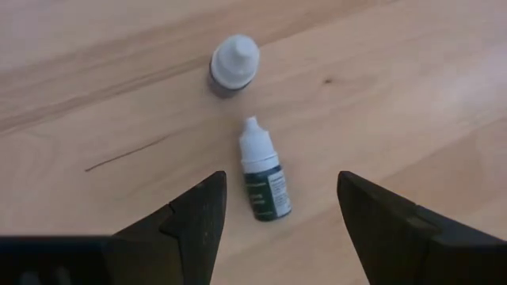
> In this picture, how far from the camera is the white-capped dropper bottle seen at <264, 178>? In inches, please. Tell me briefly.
The depth of the white-capped dropper bottle seen at <264, 178> is 4.4 in.
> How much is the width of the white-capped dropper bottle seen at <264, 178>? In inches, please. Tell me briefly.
In reality, the white-capped dropper bottle seen at <264, 178> is 0.6 in wide.
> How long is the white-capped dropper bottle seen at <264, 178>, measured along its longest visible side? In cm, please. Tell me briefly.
The real-world length of the white-capped dropper bottle seen at <264, 178> comes to approximately 4.8 cm.
